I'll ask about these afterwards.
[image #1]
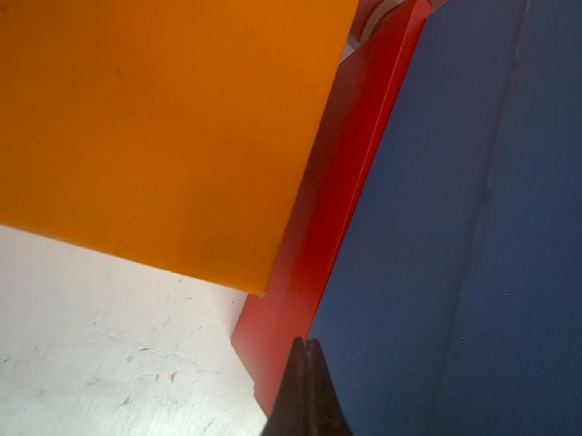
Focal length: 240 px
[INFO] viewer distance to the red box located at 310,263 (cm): 17.9
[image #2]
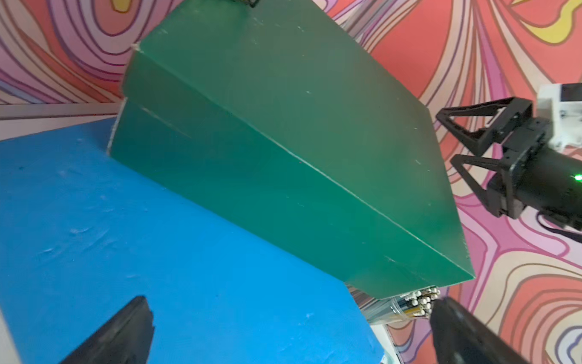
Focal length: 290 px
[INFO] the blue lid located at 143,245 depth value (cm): 23.5
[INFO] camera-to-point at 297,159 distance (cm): 21.2
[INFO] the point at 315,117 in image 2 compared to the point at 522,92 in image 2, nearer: point at 315,117 in image 2
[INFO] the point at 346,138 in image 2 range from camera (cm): 26.1
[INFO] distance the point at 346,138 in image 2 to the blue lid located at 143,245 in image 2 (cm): 19.2
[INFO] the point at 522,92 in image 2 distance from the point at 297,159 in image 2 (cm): 44.9
